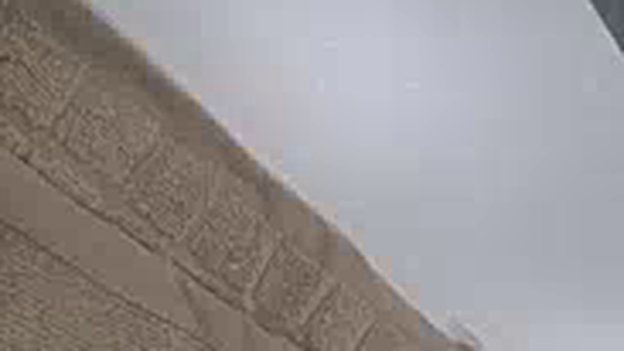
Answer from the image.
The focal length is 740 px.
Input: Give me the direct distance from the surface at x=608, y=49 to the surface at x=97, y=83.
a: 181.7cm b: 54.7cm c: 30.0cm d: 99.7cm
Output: c
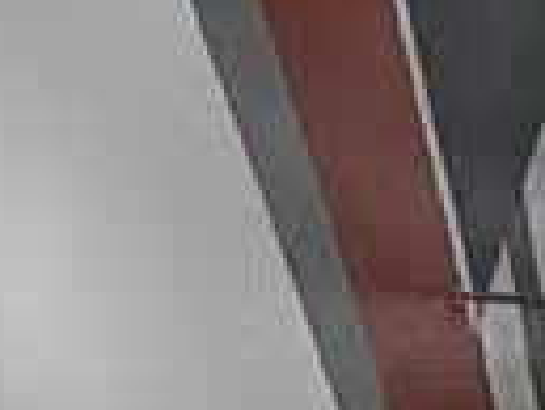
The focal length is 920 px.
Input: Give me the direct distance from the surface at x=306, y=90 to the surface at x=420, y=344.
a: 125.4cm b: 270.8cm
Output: a
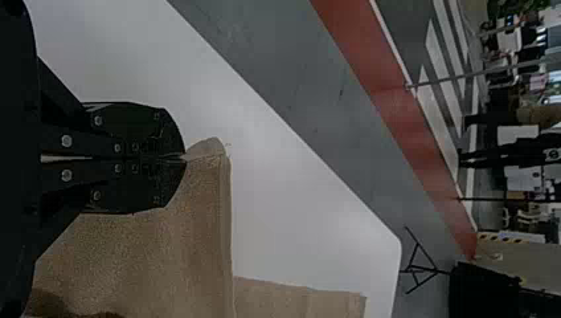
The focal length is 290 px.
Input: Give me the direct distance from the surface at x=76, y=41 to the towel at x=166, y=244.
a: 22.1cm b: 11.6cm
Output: a
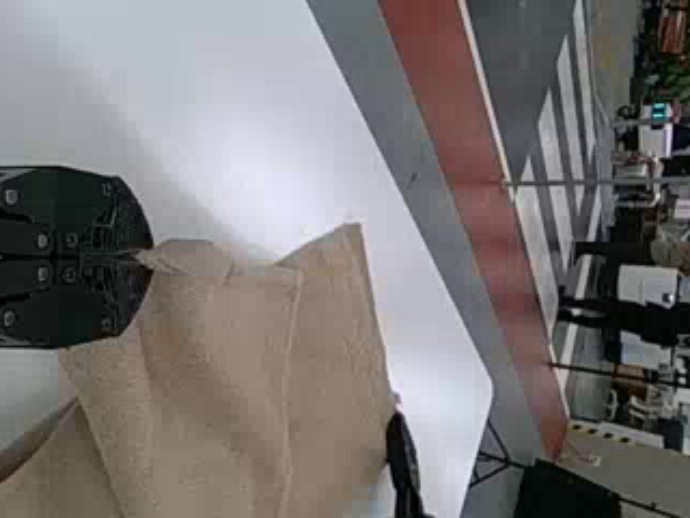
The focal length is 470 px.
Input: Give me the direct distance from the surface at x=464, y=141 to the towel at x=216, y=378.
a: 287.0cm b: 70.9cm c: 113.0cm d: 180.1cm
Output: a
